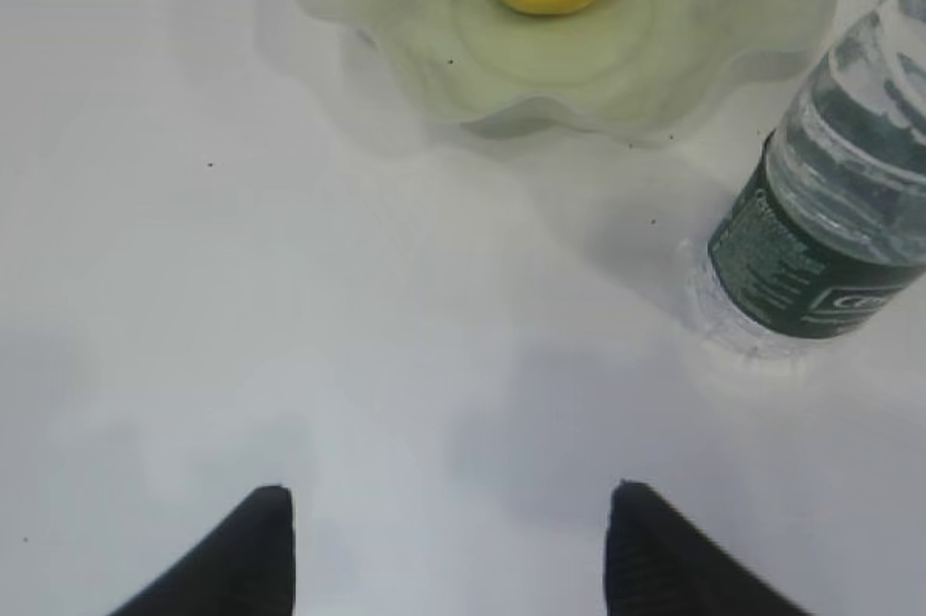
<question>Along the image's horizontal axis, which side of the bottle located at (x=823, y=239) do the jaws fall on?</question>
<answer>left</answer>
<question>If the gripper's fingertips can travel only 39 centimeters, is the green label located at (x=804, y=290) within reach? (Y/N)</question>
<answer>Y</answer>
